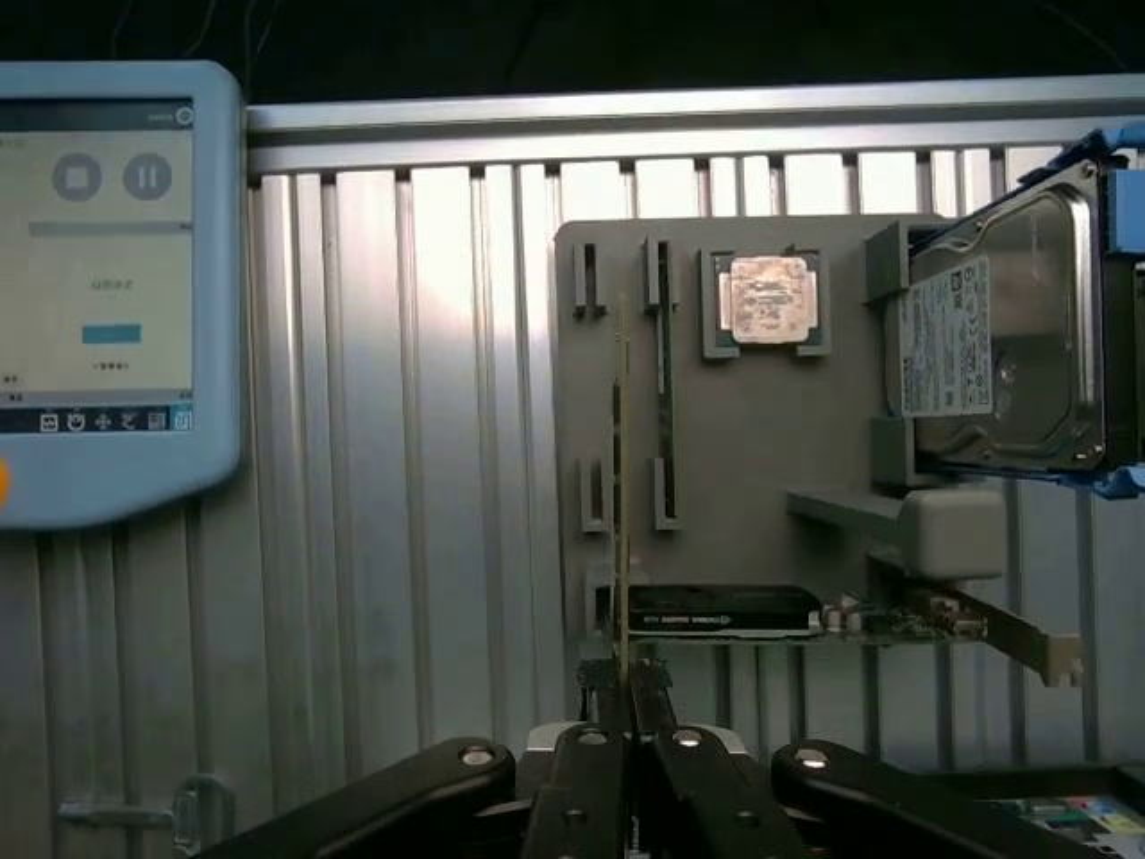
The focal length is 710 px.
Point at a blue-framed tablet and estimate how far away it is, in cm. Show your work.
Pixel: (120, 153)
Opposite edges: (121, 63), (121, 518)
Size in the image = 518 - 63 = 455 px
Real size: about 22.1 cm
Distance = focal length * real size / size in the image = 710 * 22.1 / 455 = 34.5 cm
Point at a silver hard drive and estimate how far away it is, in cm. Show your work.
Pixel: (1011, 321)
Opposite edges: (1006, 200), (1015, 470)
Size in the image = sqrt((1015 - 1006)^2 + (470 - 200)^2) = 270 px
Real size: about 10.1 cm
Distance = focal length * real size / size in the image = 710 * 10.1 / 270 = 26.6 cm
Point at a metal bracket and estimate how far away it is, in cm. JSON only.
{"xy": [201, 815], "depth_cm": 36.8}
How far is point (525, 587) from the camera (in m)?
0.373
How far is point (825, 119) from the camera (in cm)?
37.9
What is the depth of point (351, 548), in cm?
37.3
